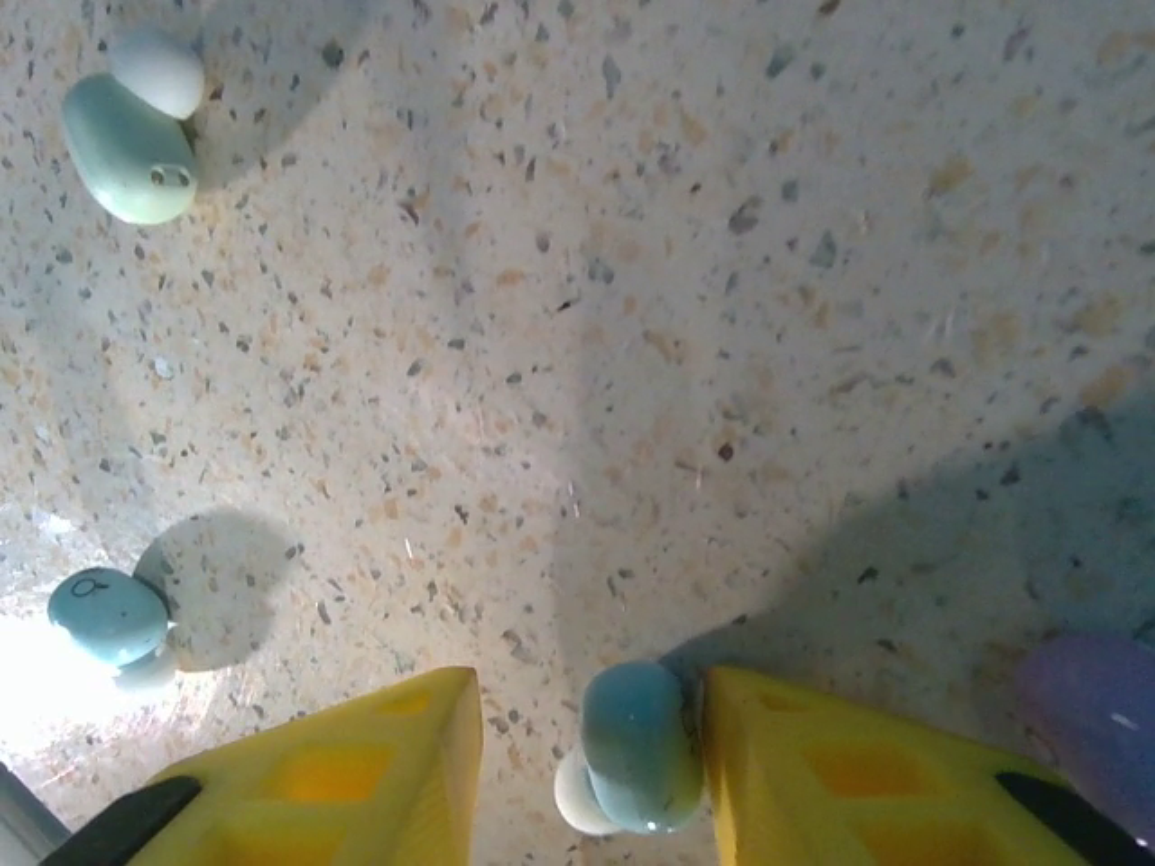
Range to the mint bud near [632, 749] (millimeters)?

90 mm

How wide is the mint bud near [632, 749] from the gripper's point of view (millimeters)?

14 mm

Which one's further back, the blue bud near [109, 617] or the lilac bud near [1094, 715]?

The blue bud

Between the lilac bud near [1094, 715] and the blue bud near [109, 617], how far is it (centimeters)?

14.8 cm

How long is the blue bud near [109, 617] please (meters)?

0.021 m

